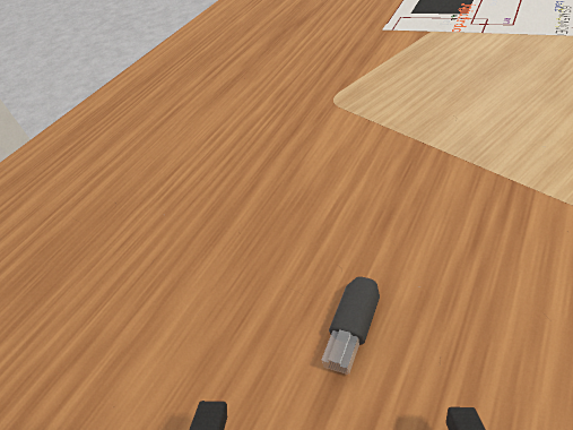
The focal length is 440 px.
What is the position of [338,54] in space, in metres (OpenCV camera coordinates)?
(0.046, -0.139, 0.390)

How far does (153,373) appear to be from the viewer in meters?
0.20

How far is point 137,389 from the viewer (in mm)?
199

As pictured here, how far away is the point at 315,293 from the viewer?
21.7 centimetres

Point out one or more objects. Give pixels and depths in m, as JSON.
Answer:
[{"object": "plug", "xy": [350, 324], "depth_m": 0.187}]

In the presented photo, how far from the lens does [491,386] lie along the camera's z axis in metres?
0.17

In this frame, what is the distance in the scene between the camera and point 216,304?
224 millimetres

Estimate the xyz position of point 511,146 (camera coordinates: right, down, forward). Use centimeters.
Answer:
(13.7, -4.2, 26.4)

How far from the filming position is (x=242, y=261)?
24.1 centimetres

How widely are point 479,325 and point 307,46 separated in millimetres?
309

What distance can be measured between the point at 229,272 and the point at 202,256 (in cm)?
2.2

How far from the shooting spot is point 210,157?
0.32m

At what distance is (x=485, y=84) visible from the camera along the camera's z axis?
1.037 feet
